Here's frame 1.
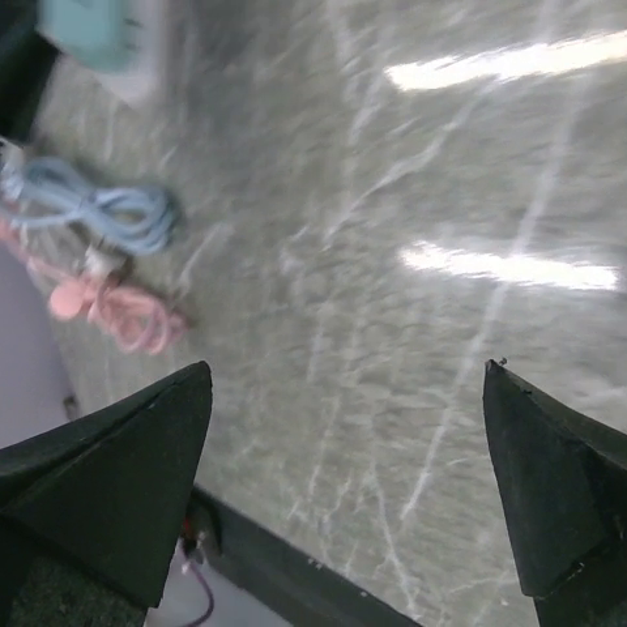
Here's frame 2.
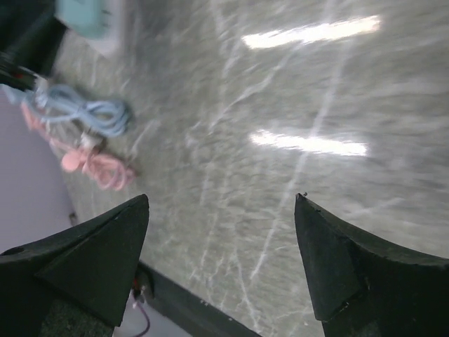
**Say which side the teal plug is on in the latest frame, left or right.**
Left.

